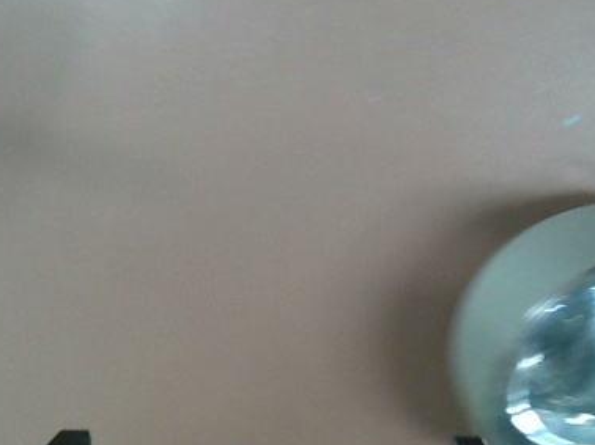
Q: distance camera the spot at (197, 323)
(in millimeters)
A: 557
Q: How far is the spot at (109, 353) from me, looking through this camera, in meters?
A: 0.572
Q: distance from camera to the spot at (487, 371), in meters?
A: 0.424
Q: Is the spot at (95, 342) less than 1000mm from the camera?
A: Yes.
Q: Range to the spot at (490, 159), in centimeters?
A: 50.3
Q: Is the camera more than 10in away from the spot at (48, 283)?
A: Yes.
